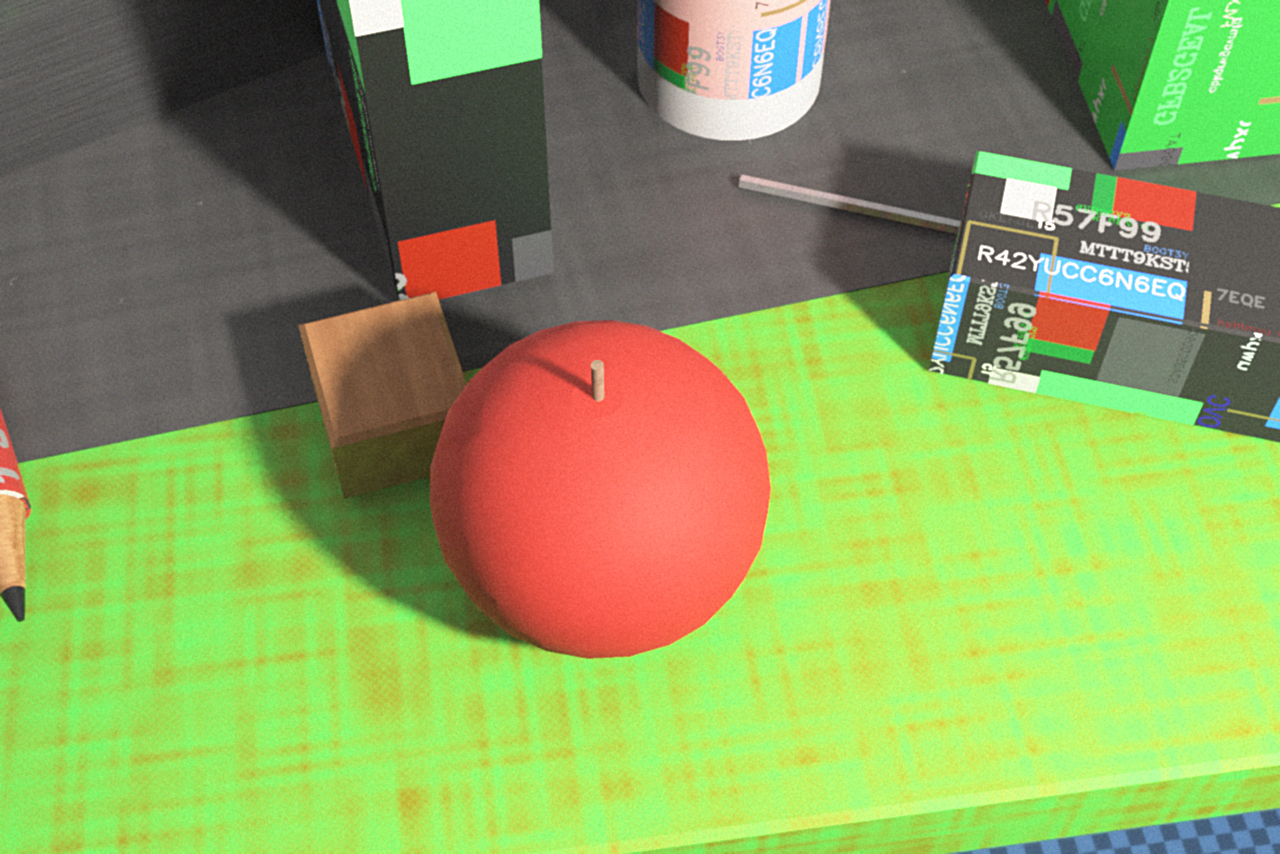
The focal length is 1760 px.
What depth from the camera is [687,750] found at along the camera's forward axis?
1.235 ft

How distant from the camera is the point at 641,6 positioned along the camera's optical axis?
0.465 m

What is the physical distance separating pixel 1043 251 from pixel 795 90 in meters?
0.097

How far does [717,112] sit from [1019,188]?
91mm

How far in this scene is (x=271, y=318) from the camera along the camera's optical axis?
1.456 ft

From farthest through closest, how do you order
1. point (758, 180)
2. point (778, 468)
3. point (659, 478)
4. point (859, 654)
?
point (758, 180) > point (778, 468) > point (859, 654) > point (659, 478)

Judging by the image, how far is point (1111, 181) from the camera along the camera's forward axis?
42.2cm

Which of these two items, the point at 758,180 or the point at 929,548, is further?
the point at 758,180

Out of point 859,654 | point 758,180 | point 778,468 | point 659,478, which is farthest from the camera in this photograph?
point 758,180

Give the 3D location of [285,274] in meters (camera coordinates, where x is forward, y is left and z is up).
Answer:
(0.452, 0.091, 0.039)

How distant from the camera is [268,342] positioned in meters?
0.439

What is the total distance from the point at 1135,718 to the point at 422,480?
0.558 feet

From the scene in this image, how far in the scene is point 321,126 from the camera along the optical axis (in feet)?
1.584

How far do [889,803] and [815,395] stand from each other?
107 millimetres

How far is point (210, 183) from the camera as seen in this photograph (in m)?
0.470

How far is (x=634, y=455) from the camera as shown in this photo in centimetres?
34.2

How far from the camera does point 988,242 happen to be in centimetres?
41.0

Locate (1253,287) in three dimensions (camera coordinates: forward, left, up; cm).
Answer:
(40.3, -14.0, 3.2)

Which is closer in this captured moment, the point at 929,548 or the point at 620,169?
the point at 929,548

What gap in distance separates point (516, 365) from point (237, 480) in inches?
3.70

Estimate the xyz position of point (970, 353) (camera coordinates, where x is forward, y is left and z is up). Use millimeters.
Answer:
(424, -80, 18)

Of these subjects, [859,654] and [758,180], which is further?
[758,180]

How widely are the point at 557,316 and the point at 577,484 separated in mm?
111
